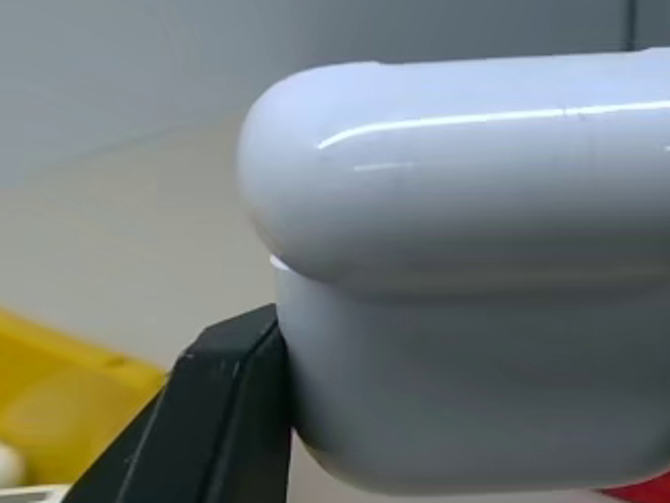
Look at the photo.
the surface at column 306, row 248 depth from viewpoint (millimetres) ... 73
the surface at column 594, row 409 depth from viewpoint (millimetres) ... 82
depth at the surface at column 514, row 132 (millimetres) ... 69
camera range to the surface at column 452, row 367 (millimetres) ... 81
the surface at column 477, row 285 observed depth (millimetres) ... 74
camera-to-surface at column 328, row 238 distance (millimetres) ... 72
